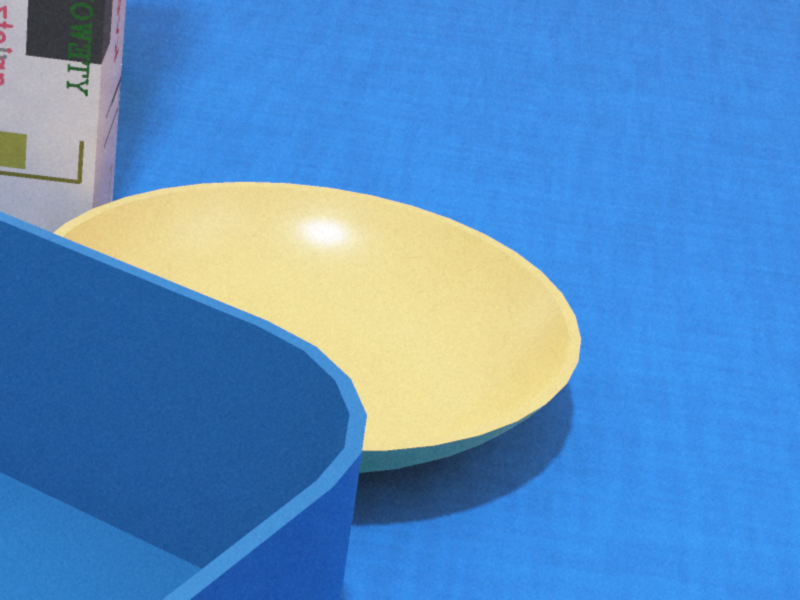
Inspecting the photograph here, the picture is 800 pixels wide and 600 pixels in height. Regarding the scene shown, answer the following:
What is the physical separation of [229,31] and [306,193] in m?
0.201

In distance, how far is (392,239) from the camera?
1.775ft

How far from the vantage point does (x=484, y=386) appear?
1.624ft

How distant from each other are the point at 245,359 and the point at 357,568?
6.7 cm

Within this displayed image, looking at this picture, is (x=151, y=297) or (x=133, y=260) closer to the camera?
(x=151, y=297)

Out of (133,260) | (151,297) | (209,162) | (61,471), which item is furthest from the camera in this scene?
(209,162)

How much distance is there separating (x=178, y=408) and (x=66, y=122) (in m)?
0.131

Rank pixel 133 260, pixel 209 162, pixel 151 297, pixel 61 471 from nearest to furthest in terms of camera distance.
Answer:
pixel 151 297 → pixel 61 471 → pixel 133 260 → pixel 209 162

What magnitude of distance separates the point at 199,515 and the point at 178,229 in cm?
13.6

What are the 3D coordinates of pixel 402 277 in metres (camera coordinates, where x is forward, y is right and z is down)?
(0.535, 0.001, -0.006)

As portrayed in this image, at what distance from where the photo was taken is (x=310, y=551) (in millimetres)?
339

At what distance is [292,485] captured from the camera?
1.288ft

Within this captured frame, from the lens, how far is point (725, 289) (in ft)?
1.920

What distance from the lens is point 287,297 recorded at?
1.744ft

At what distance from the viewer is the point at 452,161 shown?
0.646 meters

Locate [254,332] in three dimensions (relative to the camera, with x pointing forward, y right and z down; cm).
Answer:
(38.7, -2.9, 0.7)

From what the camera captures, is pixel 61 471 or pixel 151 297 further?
pixel 61 471

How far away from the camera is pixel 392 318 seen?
52.7 cm

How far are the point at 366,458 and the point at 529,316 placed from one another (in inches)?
3.73

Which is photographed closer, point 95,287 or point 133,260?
point 95,287

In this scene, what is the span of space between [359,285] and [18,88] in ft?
0.354

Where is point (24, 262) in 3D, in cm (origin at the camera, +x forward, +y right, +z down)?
(41.4, -8.1, -0.8)

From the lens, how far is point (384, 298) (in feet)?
1.747
